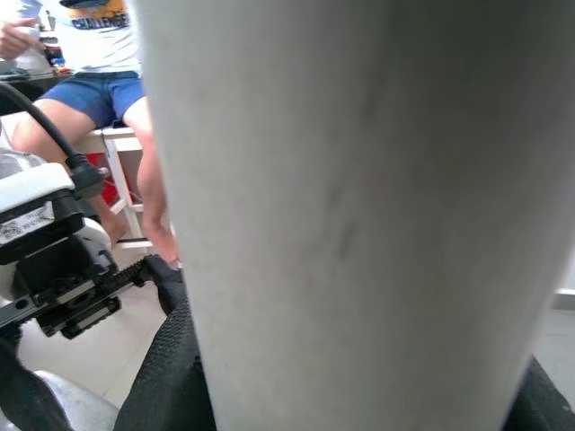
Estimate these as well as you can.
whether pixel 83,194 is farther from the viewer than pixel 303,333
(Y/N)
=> Y
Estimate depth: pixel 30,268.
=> 174 millimetres
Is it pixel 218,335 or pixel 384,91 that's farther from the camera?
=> pixel 218,335
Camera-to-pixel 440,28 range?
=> 37 millimetres
